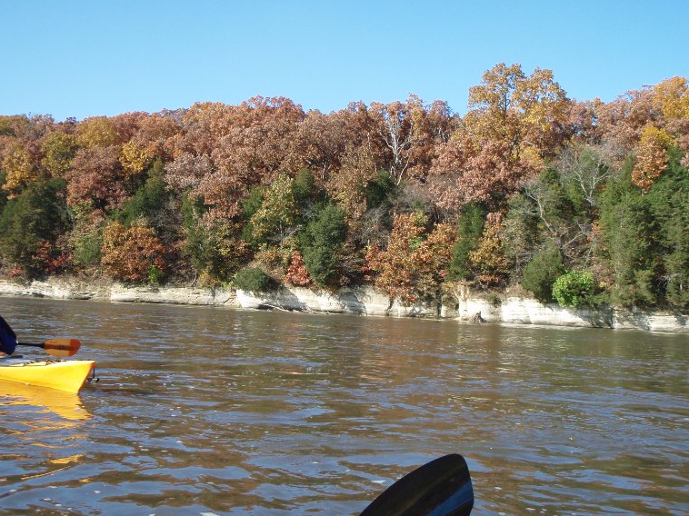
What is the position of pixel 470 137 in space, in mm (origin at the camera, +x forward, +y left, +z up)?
(39972, -7102, 6796)

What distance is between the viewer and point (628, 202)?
106 feet

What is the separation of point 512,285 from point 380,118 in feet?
53.0

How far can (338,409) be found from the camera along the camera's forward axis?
925 centimetres

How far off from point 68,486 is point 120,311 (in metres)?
28.3

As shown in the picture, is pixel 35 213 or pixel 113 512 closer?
pixel 113 512

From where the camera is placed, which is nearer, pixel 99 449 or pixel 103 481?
pixel 103 481

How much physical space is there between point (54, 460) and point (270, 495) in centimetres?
216

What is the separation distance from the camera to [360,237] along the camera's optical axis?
42.1m

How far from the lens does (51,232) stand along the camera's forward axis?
51.9 m

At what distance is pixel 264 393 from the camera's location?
33.6ft

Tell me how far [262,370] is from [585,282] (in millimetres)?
23725

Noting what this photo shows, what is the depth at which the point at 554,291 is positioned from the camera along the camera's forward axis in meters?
33.2

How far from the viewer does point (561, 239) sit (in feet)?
121

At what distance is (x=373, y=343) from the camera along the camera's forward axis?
19.6 meters

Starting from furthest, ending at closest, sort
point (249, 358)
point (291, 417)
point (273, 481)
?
point (249, 358), point (291, 417), point (273, 481)

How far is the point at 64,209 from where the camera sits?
174 ft

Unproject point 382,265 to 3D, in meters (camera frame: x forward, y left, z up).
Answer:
(39.11, -2.08, -0.43)

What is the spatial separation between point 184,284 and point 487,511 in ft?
140

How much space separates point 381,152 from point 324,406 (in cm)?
3920

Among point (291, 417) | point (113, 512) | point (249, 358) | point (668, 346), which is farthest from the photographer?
point (668, 346)

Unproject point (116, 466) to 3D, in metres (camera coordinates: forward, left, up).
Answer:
(6.19, 1.99, -1.82)
